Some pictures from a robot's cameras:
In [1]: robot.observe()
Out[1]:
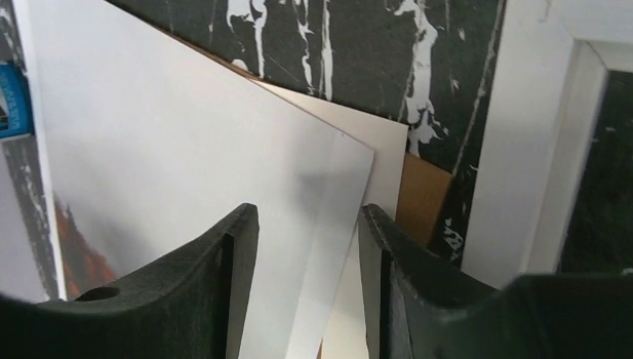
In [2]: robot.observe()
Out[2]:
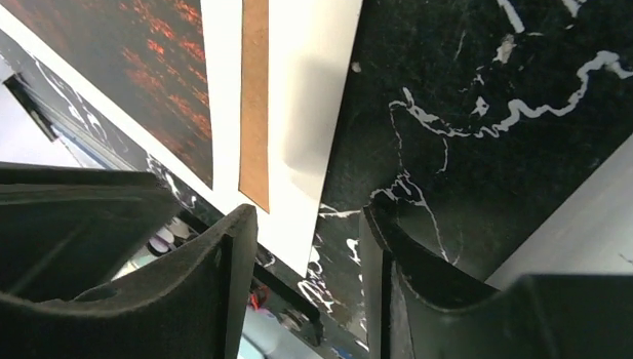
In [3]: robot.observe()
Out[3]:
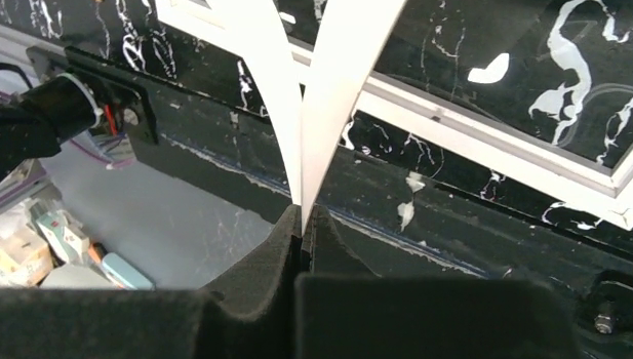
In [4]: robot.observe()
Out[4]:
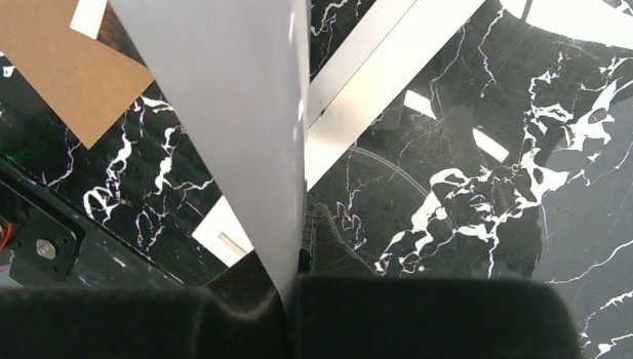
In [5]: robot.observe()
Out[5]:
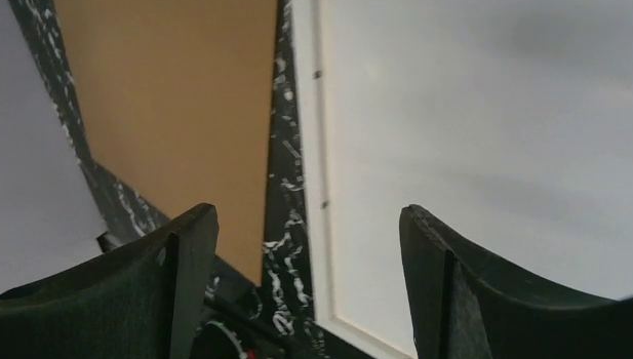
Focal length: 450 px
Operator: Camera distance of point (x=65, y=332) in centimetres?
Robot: Looks like 6.5 cm.
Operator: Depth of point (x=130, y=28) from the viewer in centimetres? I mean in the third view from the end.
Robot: Close to 38.6 cm.
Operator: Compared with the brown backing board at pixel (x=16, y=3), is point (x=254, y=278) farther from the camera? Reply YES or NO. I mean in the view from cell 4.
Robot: NO.
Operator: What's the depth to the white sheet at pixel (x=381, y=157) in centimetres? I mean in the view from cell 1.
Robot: Somewhere near 14.5 cm.
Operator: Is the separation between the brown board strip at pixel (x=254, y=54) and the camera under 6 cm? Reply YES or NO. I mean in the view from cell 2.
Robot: NO.
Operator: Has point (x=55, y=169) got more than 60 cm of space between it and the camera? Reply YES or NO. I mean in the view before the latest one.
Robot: NO.
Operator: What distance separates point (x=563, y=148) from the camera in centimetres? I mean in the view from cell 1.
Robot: The camera is 10.8 cm from point (x=563, y=148).
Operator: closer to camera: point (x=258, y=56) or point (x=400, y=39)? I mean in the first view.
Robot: Point (x=400, y=39) is nearer.
